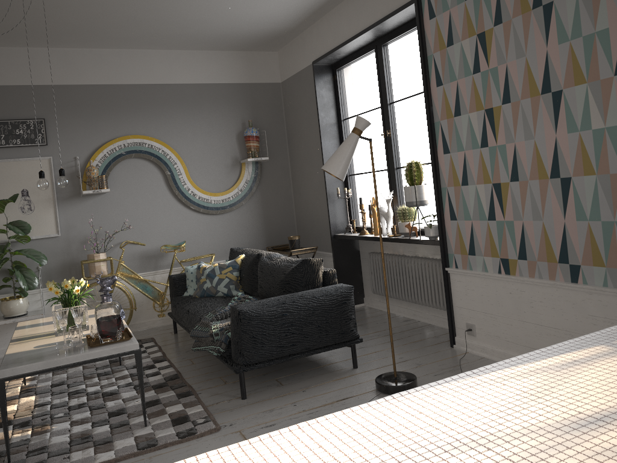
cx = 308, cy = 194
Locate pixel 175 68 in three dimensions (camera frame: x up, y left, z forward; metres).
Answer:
(1.41, 1.49, 5.94)

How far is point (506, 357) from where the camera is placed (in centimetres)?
351

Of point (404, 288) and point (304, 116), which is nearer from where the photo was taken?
point (404, 288)

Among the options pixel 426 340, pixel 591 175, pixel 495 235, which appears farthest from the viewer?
pixel 426 340

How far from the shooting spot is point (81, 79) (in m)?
5.53

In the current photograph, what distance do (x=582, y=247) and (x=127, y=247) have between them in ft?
14.4

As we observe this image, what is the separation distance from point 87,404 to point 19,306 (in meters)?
1.87

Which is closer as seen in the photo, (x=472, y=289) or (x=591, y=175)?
(x=591, y=175)

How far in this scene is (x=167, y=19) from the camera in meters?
4.96

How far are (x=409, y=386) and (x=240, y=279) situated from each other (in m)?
2.08

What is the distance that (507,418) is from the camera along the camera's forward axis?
104 cm

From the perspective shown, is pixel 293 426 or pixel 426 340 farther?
pixel 426 340

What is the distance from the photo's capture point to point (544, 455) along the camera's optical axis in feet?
2.93

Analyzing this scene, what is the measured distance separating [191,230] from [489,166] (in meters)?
3.54

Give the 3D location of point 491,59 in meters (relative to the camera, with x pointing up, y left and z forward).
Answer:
(0.86, -1.17, 3.40)

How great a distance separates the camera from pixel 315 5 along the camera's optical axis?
5006mm

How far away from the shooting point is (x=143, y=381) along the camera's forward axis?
10.1 ft

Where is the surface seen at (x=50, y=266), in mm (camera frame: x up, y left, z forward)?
(-717, 2578, 5336)

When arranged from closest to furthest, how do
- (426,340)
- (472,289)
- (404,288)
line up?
(472,289) → (426,340) → (404,288)

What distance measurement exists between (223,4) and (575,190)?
10.8 ft

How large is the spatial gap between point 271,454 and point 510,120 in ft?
9.28

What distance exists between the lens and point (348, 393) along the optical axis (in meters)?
3.29

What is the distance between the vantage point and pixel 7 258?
16.3 feet
